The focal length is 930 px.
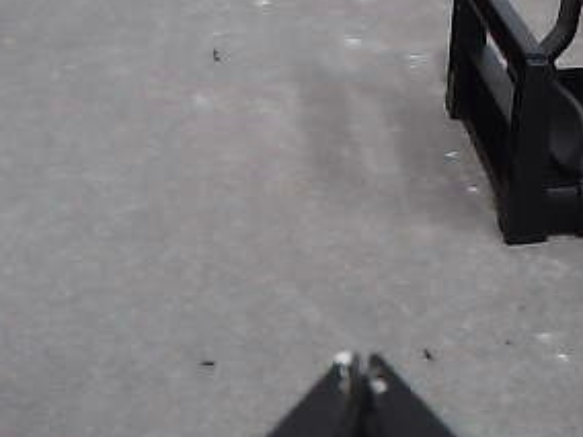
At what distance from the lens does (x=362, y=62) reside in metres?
0.51

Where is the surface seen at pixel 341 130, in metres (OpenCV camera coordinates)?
(0.024, -0.042, 0.442)

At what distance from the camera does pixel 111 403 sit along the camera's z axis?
29.6cm

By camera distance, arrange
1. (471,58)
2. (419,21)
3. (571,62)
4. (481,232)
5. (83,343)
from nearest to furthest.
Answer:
(83,343)
(481,232)
(471,58)
(571,62)
(419,21)

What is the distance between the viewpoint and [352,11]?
0.57 metres

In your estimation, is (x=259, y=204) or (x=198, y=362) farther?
(x=259, y=204)

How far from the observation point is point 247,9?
573mm

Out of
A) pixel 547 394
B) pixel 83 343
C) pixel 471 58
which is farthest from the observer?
pixel 471 58

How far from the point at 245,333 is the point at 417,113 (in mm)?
179

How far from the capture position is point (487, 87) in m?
0.40

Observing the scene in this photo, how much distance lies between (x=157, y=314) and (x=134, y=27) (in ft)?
0.87

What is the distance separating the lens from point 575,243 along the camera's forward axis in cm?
36.2

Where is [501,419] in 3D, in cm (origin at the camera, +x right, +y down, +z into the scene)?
(6.5, 6.2, 28.6)

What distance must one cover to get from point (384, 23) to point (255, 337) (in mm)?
289

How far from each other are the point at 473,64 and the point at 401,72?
0.08 metres

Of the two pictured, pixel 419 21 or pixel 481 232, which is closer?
pixel 481 232

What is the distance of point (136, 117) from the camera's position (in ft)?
1.49

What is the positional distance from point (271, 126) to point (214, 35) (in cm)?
11.7

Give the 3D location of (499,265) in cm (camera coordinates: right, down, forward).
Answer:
(7.9, 1.8, 35.0)

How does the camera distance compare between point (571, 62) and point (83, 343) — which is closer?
point (83, 343)

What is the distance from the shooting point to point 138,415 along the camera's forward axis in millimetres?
291

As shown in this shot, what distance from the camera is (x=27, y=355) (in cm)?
31.5

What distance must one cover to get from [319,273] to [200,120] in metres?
0.14
